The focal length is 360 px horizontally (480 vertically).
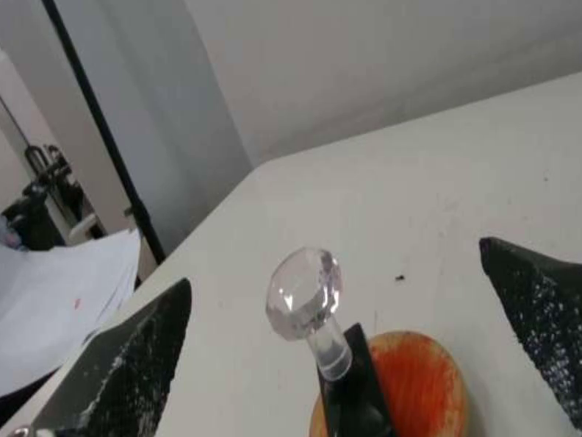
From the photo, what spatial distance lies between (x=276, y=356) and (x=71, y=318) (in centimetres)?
53.6

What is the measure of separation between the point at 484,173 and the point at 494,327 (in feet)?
0.377

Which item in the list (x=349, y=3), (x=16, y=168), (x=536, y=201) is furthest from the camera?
(x=16, y=168)

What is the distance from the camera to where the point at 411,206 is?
0.844 feet

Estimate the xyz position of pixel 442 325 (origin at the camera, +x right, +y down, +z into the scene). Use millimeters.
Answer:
(75, 39, 170)

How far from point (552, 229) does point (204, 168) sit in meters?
0.585

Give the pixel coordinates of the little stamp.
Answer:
(328, 343)

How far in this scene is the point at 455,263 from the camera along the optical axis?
0.635 feet

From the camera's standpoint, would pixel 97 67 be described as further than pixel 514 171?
Yes

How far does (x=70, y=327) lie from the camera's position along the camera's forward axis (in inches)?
23.04

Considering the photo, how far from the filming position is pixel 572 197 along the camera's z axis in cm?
18.3

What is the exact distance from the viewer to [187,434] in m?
0.209

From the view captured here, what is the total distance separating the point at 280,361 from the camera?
0.700ft

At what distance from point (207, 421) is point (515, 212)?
7.83 inches

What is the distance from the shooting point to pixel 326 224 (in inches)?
12.06

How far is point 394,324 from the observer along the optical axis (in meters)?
0.187

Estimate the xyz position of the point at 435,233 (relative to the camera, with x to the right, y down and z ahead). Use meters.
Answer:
(0.092, 0.007, 0.221)

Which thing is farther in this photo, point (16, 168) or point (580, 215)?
point (16, 168)
